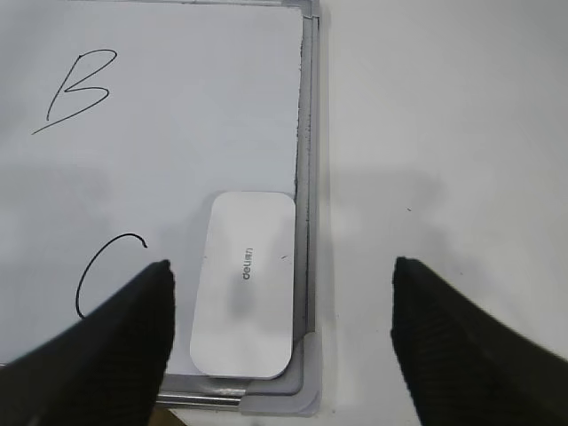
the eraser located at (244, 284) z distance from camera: 0.284 metres
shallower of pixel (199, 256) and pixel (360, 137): pixel (199, 256)
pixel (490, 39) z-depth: 0.501 metres
